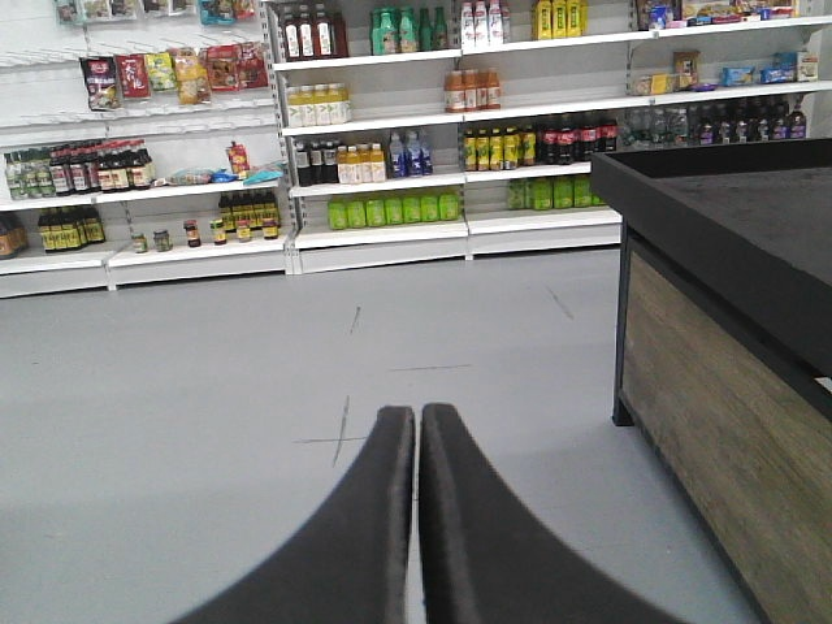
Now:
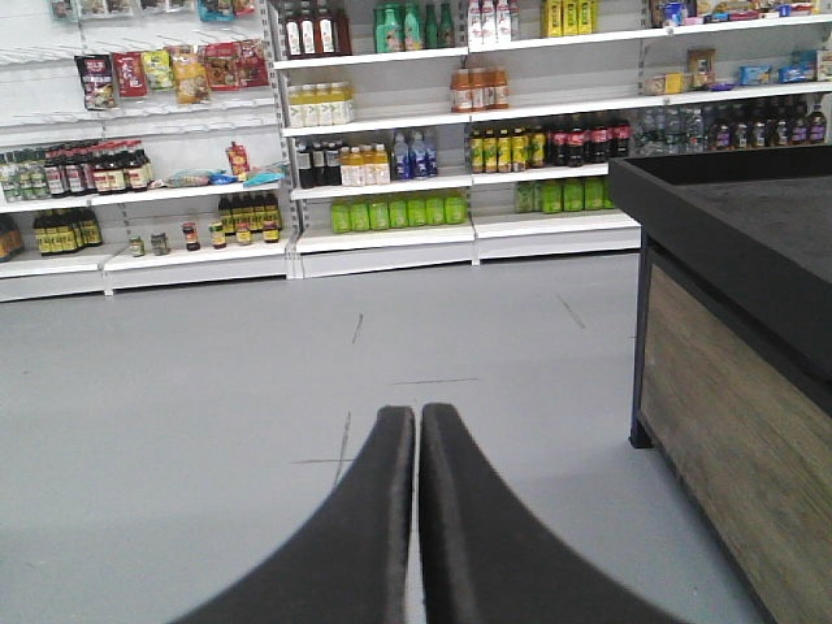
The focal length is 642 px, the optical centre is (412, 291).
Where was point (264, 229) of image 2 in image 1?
[263, 226]
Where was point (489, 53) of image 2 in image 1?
[481, 55]
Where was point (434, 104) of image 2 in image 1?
[429, 105]
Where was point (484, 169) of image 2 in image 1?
[477, 167]
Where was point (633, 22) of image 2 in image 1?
[621, 25]
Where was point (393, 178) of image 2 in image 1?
[389, 176]
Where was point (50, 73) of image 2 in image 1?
[55, 74]
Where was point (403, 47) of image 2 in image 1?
[399, 49]
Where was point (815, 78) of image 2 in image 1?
[796, 79]
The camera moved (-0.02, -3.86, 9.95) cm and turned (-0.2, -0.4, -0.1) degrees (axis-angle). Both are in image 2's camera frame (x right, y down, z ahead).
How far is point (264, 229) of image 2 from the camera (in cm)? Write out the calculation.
In image 1: (263, 226)
Lens distortion: small
Corrected for the turn = (263, 226) rotated by (0.2, 0.4, 0.1) degrees = (268, 224)
Disparity in y = 224 − 229 = -5 px, too small to triangulate
Depth by eye ≈ 323.5 cm
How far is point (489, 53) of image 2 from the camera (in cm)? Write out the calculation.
In image 1: (481, 55)
Lens distortion: small
Corrected for the turn = (481, 55) rotated by (0.2, 0.4, 0.1) degrees = (486, 52)
Disparity in x = 486 − 489 = -3 px, too small to triangulate
Depth by eye ≈ 311.4 cm
